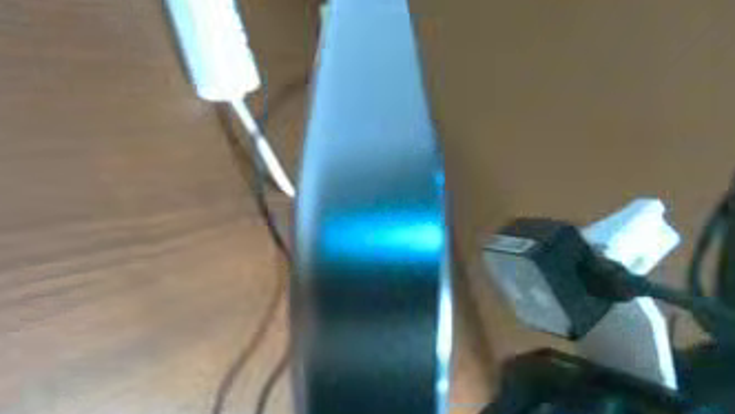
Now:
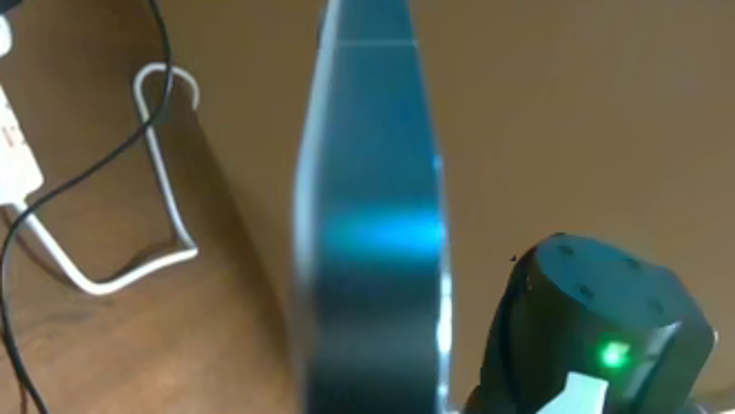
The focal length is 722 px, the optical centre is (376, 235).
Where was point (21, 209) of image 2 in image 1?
[237, 108]
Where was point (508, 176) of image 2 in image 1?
[724, 131]
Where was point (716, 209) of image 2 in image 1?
out of view
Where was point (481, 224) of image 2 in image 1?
[686, 182]
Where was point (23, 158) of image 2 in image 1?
[244, 59]
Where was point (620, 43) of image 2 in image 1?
out of view
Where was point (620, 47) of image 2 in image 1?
out of view
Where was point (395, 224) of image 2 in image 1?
moved
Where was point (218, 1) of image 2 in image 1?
out of view
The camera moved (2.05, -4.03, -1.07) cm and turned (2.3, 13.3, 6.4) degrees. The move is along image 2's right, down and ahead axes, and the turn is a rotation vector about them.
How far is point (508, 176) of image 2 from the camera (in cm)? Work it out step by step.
Match in image 1: (724, 131)
Lens distortion: small
With the camera's turn undone = (724, 131) rotated by (-2.3, -13.3, -6.4) degrees = (523, 141)
Parallax in y = 141 − 176 = -35 px
Pixels from centre = 141 − 235 = -94 px
Depth = (focal length × move down − pixels from centre × move ahead) ÷ parallax = (722 × (-4.03) − (-94) × (-1.07)) ÷ (-35) = (-2909.66 − 100.58) ÷ (-35) = -3010.24 ÷ (-35) = 86.0 cm
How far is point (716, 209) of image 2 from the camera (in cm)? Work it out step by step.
Match in image 1: out of view, so can't triangulate
Depth by eye ≈ 81.8 cm
